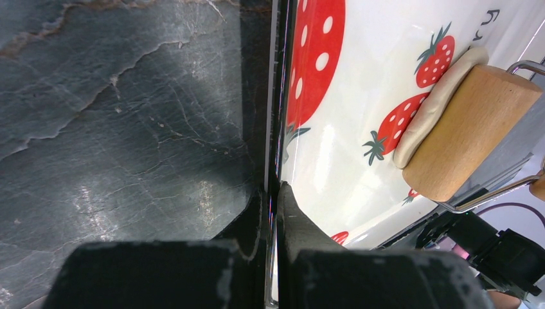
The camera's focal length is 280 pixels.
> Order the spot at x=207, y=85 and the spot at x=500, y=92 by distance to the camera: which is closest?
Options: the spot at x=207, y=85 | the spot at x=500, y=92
the spot at x=207, y=85
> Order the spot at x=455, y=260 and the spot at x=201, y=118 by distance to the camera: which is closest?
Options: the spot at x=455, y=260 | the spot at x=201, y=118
the spot at x=455, y=260
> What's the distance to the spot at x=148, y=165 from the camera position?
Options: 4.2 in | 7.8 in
4.2 in
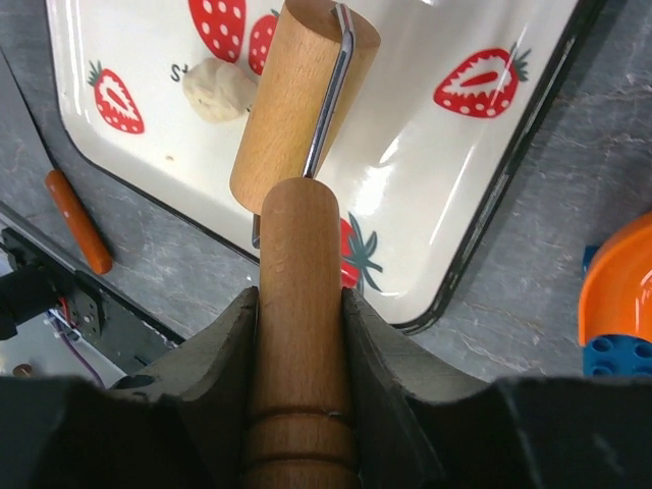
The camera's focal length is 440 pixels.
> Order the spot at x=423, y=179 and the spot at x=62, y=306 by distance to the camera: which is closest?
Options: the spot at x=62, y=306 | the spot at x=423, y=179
the spot at x=423, y=179
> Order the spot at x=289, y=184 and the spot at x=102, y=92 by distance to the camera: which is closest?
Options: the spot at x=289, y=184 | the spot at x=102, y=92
the spot at x=289, y=184
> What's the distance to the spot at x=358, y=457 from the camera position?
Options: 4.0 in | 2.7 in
4.0 in
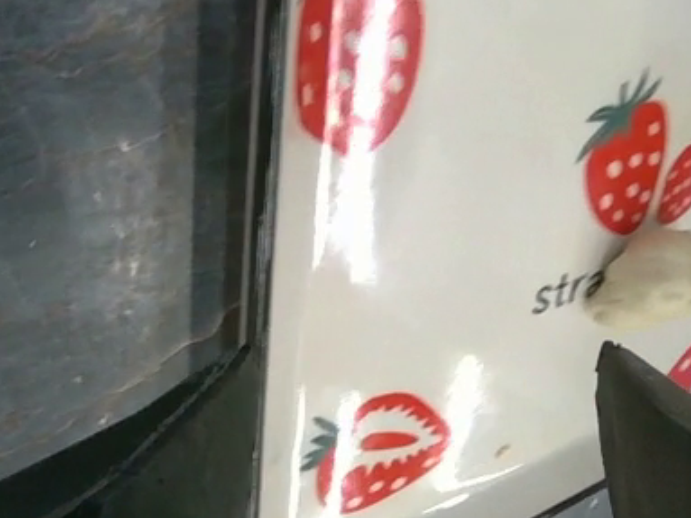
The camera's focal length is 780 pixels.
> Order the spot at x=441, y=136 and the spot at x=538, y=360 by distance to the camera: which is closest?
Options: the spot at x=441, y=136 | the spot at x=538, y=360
the spot at x=441, y=136
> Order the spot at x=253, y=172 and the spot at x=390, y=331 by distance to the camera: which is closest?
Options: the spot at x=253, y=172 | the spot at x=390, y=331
the spot at x=253, y=172
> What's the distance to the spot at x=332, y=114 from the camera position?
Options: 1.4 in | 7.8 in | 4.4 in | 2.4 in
7.8 in
